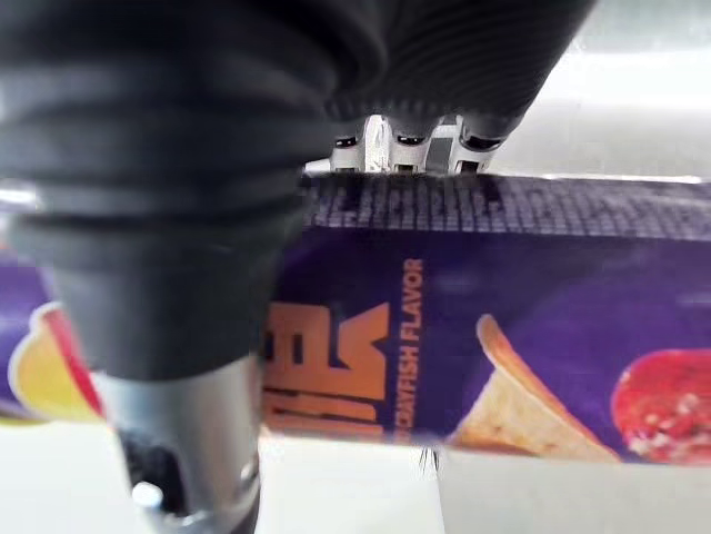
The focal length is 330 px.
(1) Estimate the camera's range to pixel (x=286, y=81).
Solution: 0.046 m.
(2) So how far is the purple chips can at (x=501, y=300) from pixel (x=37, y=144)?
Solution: 0.081 m.
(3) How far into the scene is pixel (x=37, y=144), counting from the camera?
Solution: 0.042 m.
